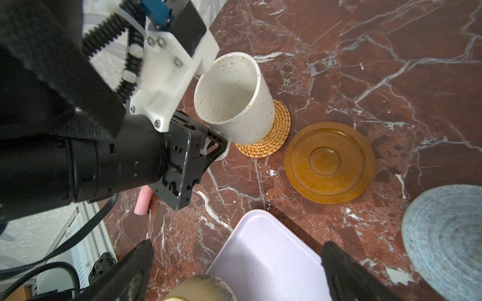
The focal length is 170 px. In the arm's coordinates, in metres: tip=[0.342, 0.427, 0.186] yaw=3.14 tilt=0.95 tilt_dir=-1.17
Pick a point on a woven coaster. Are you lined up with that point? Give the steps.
Woven coaster: pixel (260, 149)
Where the gripper would land if lowered vertically: (289, 233)
Gap right in the picture ≈ -0.035 m
Gap up in the picture ≈ 0.121 m
Picture right, in the arm's axes = (cos(yaw), sin(yaw)) = (cos(3.14), sin(3.14)) = (-1.000, 0.002)
Picture up, in the arm's axes = (-sin(yaw), cos(yaw)) = (-0.002, -1.000)
Move = gap right × picture right + gap up × picture up = -0.035 × (-1.000, 0.002) + 0.121 × (-0.002, -1.000) = (0.035, -0.121) m
Goal = tip + move = (0.342, 0.427) + (0.035, -0.121) = (0.377, 0.306) m
Length of the move = √(0.035² + (-0.121)²) = 0.126 m
Lined up (within 0.02 m)? 0.126 ≥ 0.02, so no
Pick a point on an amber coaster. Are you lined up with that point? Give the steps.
Amber coaster: pixel (328, 157)
Where the gripper would land if lowered vertically: (289, 233)
Gap right in the picture ≈ 0.064 m
Gap up in the picture ≈ 0.091 m
Picture right, in the arm's axes = (cos(yaw), sin(yaw)) = (cos(3.14), sin(3.14)) = (-1.000, 0.002)
Picture up, in the arm's axes = (-sin(yaw), cos(yaw)) = (-0.002, -1.000)
Move = gap right × picture right + gap up × picture up = 0.064 × (-1.000, 0.002) + 0.091 × (-0.002, -1.000) = (-0.064, -0.091) m
Goal = tip + move = (0.342, 0.427) + (-0.064, -0.091) = (0.278, 0.336) m
Length of the move = √((-0.064)² + (-0.091)²) = 0.111 m
Lined up (within 0.02 m)? 0.111 ≥ 0.02, so no
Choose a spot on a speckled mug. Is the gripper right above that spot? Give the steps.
Speckled mug: pixel (250, 110)
Where the gripper would land if lowered vertically: (289, 233)
Gap right in the picture ≈ -0.005 m
Gap up in the picture ≈ 0.117 m
Picture right, in the arm's axes = (cos(yaw), sin(yaw)) = (cos(3.14), sin(3.14)) = (-1.000, 0.002)
Picture up, in the arm's axes = (-sin(yaw), cos(yaw)) = (-0.002, -1.000)
Move = gap right × picture right + gap up × picture up = -0.005 × (-1.000, 0.002) + 0.117 × (-0.002, -1.000) = (0.005, -0.117) m
Goal = tip + move = (0.342, 0.427) + (0.005, -0.117) = (0.347, 0.310) m
Length of the move = √(0.005² + (-0.117)²) = 0.117 m
Lined up (within 0.02 m)? 0.117 ≥ 0.02, so no
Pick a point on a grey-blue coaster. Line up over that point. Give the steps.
Grey-blue coaster: pixel (425, 231)
Where the gripper would land if lowered vertically: (289, 233)
Gap right in the picture ≈ 0.137 m
Gap up in the picture ≈ 0.004 m
Picture right, in the arm's axes = (cos(yaw), sin(yaw)) = (cos(3.14), sin(3.14)) = (-1.000, 0.002)
Picture up, in the arm's axes = (-sin(yaw), cos(yaw)) = (-0.002, -1.000)
Move = gap right × picture right + gap up × picture up = 0.137 × (-1.000, 0.002) + 0.004 × (-0.002, -1.000) = (-0.137, -0.004) m
Goal = tip + move = (0.342, 0.427) + (-0.137, -0.004) = (0.205, 0.423) m
Length of the move = √((-0.137)² + (-0.004)²) = 0.137 m
Lined up to begin with (within 0.02 m)? 0.137 ≥ 0.02, so no
